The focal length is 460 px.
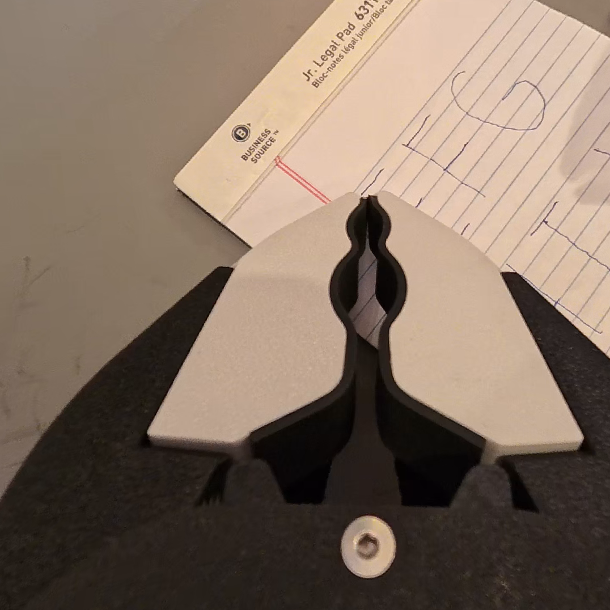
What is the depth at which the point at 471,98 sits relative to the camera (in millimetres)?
140

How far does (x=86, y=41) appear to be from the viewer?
16.3 centimetres

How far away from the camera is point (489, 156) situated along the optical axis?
0.454 ft

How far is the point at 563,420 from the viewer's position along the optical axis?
66 mm

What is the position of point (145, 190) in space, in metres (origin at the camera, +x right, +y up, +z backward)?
(-0.052, 0.040, -0.157)

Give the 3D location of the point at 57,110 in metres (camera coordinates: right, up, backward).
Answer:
(-0.084, 0.069, -0.163)

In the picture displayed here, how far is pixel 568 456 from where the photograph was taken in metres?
0.06

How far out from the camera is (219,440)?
7.0cm

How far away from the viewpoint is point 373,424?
142 mm

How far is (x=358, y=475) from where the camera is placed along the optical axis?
14.3 cm

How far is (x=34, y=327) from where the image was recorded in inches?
6.30

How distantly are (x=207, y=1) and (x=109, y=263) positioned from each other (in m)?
0.10

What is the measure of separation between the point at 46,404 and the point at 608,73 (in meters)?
0.21

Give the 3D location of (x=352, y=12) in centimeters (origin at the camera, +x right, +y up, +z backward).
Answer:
(1.7, 10.5, -14.7)
